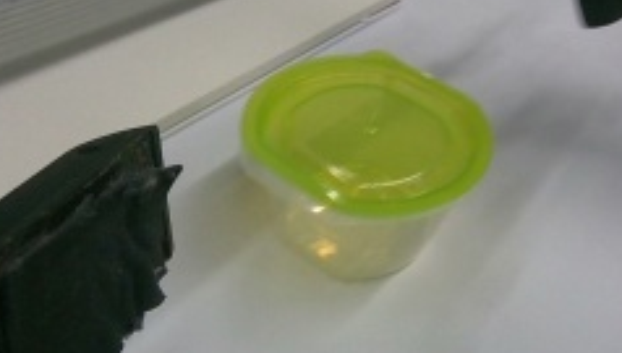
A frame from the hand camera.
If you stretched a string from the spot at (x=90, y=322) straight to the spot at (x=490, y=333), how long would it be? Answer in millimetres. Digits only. 202
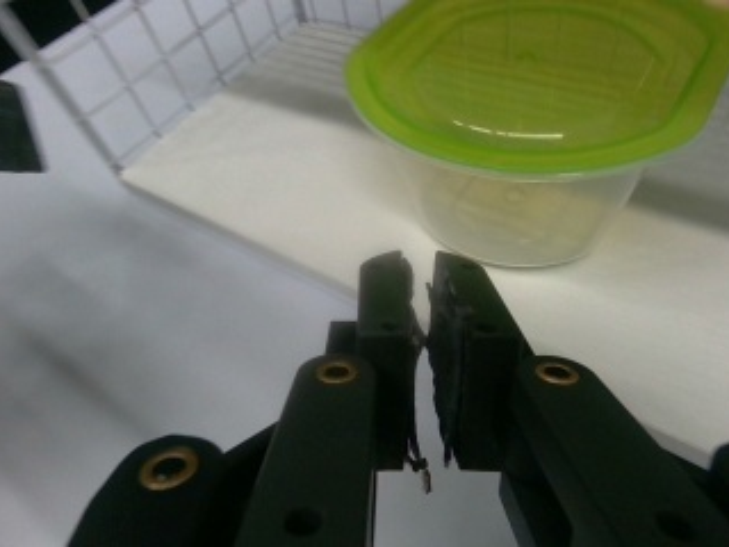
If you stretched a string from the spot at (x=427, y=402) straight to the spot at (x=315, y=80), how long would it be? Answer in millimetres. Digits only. 183
